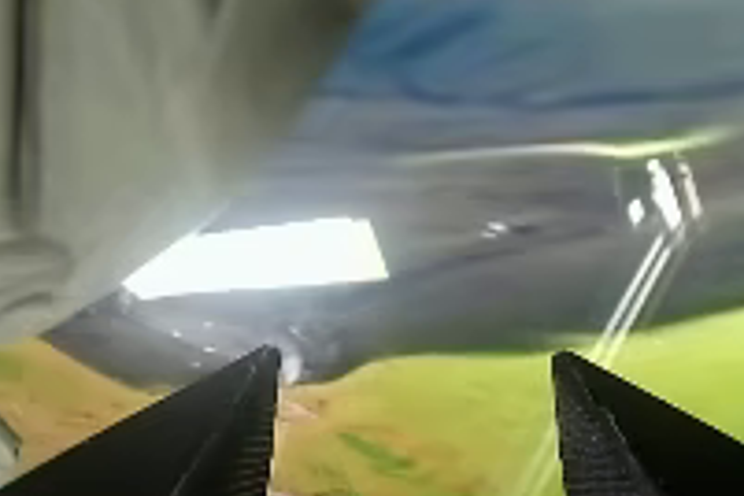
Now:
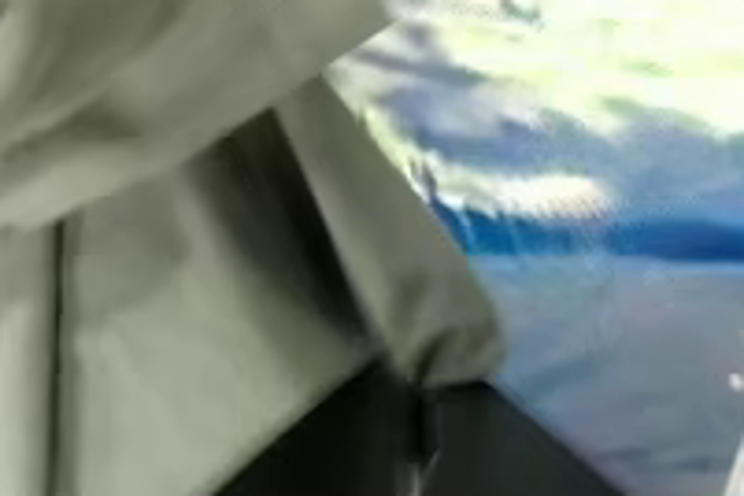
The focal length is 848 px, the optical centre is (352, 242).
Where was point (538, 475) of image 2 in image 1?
on the gripper
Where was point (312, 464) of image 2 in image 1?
on the gripper
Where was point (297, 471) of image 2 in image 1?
on the gripper
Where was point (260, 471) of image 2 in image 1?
on the gripper
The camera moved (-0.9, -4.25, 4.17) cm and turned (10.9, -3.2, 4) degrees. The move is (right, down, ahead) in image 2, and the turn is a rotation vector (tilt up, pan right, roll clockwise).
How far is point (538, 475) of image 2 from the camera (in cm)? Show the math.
Match in image 1: it moves with the camera, so can't triangulate
Estimated depth ≈ 10.7 cm
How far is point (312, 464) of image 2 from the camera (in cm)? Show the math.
Match in image 1: it moves with the camera, so can't triangulate
Estimated depth ≈ 10.9 cm
